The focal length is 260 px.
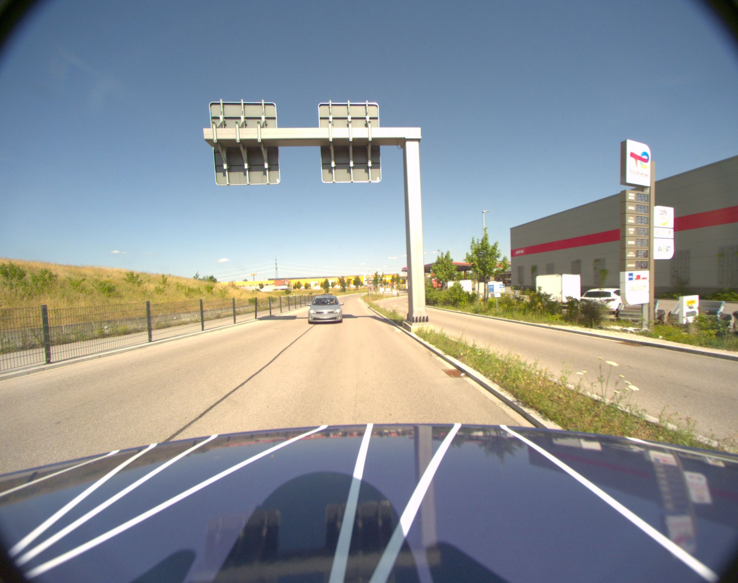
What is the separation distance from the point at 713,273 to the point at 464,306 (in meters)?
16.0

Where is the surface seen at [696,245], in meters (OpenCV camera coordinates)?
(22.44, -3.35, 17.86)

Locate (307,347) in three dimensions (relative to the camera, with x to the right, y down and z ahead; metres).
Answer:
(-1.97, 1.66, 8.10)

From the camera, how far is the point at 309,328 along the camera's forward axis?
12.3m

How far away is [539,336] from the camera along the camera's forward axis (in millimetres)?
8752

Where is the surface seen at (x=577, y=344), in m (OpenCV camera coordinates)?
(5.97, 1.43, 7.49)

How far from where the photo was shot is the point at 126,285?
21541 mm

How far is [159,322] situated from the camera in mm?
14180

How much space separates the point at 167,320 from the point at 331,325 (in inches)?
387

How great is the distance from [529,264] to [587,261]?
25.6 feet

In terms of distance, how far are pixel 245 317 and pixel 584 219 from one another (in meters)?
32.9

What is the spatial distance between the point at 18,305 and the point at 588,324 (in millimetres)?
24788

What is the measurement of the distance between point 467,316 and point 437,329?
4614 mm

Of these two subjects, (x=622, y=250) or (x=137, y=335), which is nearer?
(x=622, y=250)

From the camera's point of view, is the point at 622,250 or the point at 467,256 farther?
the point at 467,256

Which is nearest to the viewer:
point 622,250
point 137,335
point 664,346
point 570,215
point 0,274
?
point 664,346

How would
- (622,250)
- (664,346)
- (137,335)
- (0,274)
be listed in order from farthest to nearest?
(0,274)
(137,335)
(622,250)
(664,346)

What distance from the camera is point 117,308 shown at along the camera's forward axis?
17142mm

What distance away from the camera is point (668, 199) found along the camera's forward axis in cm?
1927

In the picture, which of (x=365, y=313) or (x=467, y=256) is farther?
(x=365, y=313)

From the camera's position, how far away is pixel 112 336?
11.5 metres

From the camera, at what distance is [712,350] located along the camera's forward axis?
642 cm

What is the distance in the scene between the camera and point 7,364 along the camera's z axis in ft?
23.7
